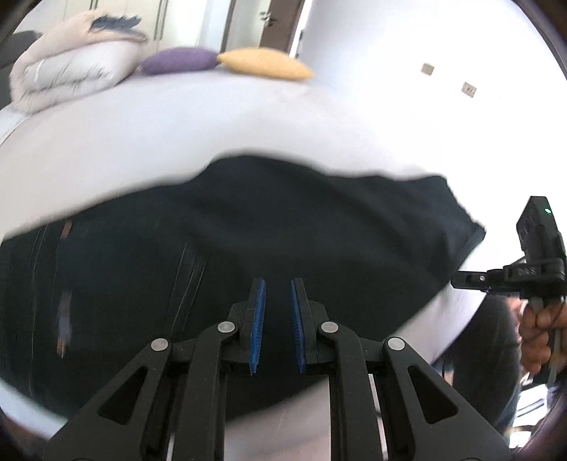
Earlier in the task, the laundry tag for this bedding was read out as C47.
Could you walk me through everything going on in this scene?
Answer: A large dark cloth is spread over a white bed, with a purple cushion, a yellow cushion and some folded white bedding at the far end. The black jaws of a gripper reach in from the bottom edge. On the right, a hand holds another black gripper close to a corner of the cloth.
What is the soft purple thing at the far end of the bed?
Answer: It is a purple cushion.
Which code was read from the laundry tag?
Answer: The code was C47.
How far is the white bed sheet at (x=177, y=135) from where the picture was taken? Use inches. Digits only.
Answer: 14.3
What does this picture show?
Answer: It shows a dark cloth spread over a white bed, with black gripper jaws in front and a hand holding another gripper on the right.
